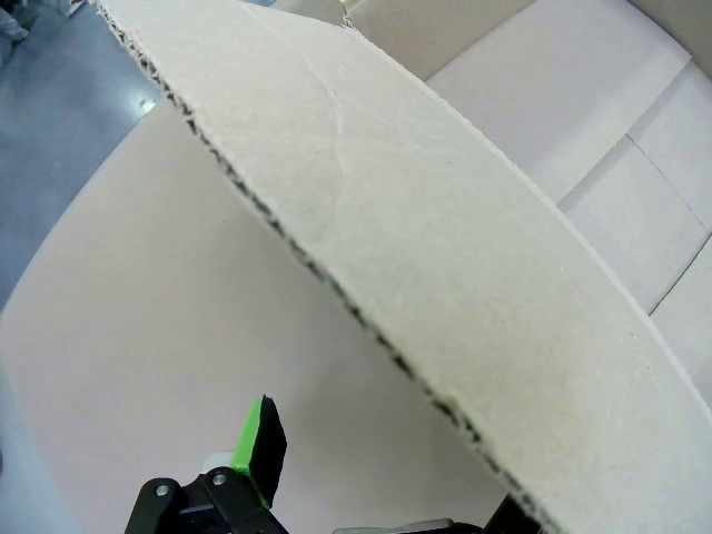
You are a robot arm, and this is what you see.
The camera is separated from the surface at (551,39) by 24.1 centimetres.
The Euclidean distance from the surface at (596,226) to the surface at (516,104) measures 9.7 centimetres.
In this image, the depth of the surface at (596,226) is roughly 22.2 centimetres.
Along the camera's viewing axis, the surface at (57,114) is 159.7 centimetres out.
